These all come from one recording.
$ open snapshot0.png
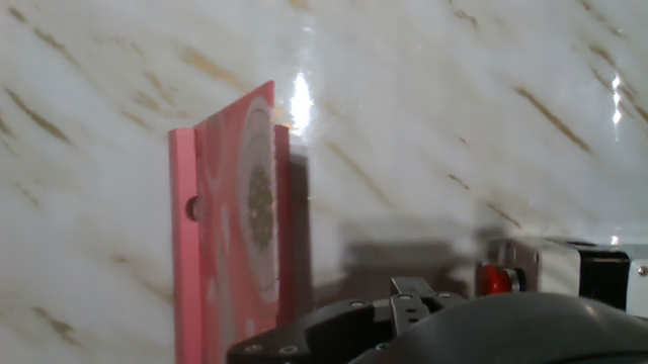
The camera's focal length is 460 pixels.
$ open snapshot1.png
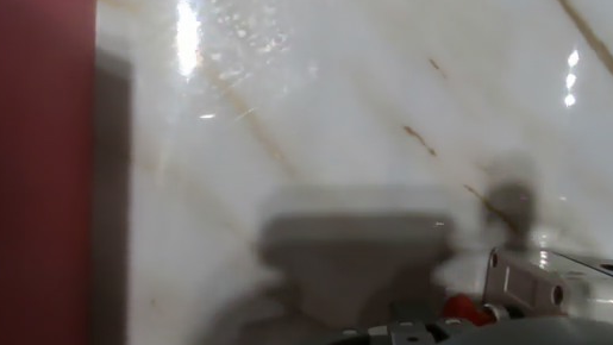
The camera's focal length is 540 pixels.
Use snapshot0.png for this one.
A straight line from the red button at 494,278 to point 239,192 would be 225 mm long.
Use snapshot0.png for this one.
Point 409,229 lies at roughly 417 mm from the camera.
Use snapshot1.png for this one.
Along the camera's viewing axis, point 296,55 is 255 mm out.
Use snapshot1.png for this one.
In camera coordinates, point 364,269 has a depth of 266 mm.
